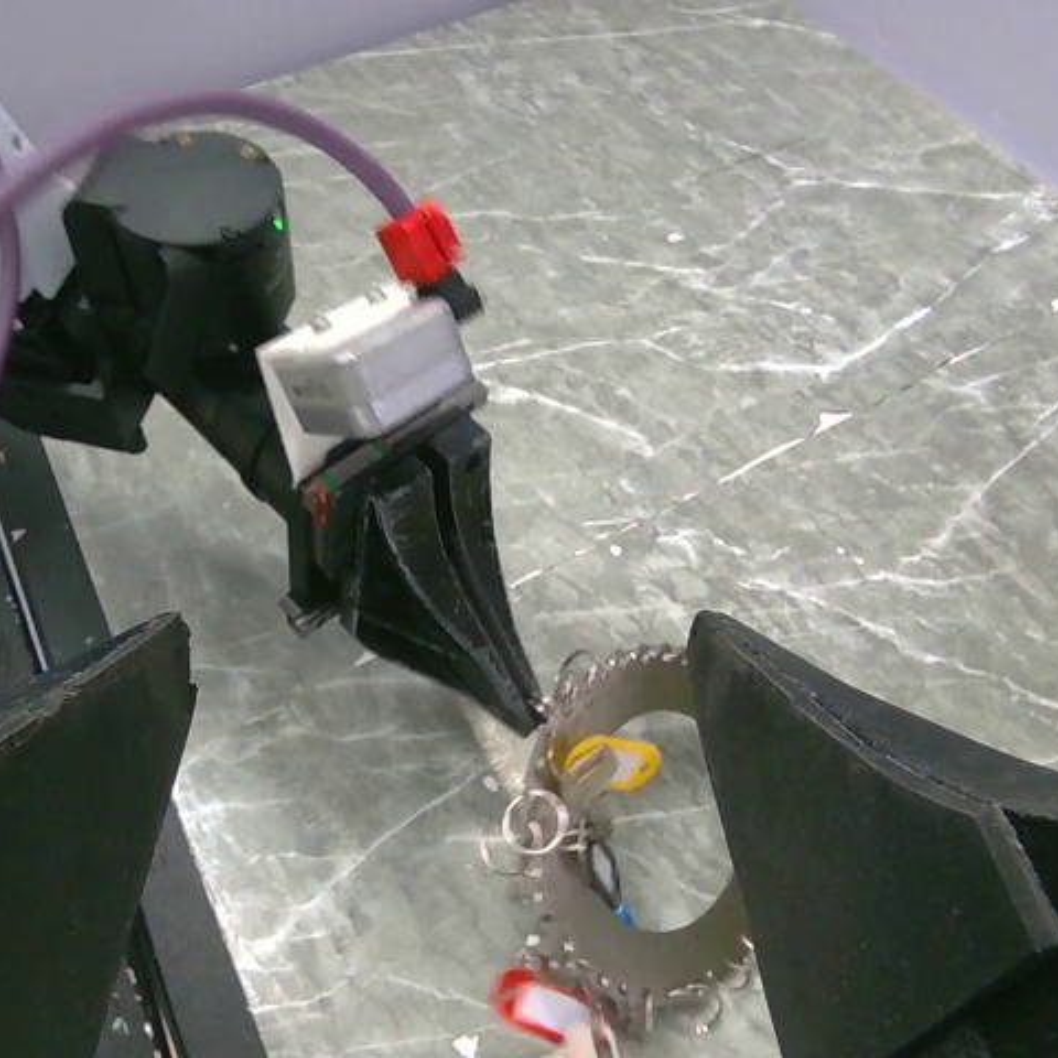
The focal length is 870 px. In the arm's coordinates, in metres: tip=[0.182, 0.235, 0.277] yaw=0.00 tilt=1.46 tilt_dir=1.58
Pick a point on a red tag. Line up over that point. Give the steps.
Red tag: pixel (543, 1008)
Going straight down, the gripper lands at: (477, 910)
Offset right in the picture ≈ 0.027 m
Offset up in the picture ≈ -0.038 m
Picture right, in the arm's axes = (cos(yaw), sin(yaw)) = (cos(0.00), sin(0.00)) = (1.000, 0.000)
Picture up, in the arm's axes = (-sin(yaw), cos(yaw)) = (0.000, 1.000)
Move = offset right * picture right + offset up * picture up = 0.027 * (1.000, 0.000) + (-0.038) * (0.000, 1.000) = (0.027, -0.038) m
Goal = tip + move = (0.182, 0.235) + (0.027, -0.038) = (0.209, 0.197) m
Length of the move = sqrt(0.027^2 + (-0.038)^2) = 0.047 m
Lined up already (within 0.02 m)? 0.047 >= 0.02, so no
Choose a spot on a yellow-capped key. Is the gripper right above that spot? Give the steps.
Yellow-capped key: pixel (640, 759)
Going straight down, the gripper lands at: (477, 910)
Offset right in the picture ≈ 0.071 m
Offset up in the picture ≈ 0.056 m
Picture right, in the arm's axes = (cos(yaw), sin(yaw)) = (cos(0.00), sin(0.00)) = (1.000, 0.000)
Picture up, in the arm's axes = (-sin(yaw), cos(yaw)) = (0.000, 1.000)
Move = offset right * picture right + offset up * picture up = 0.071 * (1.000, 0.000) + 0.056 * (0.000, 1.000) = (0.071, 0.056) m
Goal = tip + move = (0.182, 0.235) + (0.071, 0.056) = (0.253, 0.291) m
Length of the move = sqrt(0.071^2 + 0.056^2) = 0.090 m
Lined up (within 0.02 m)? 0.090 >= 0.02, so no
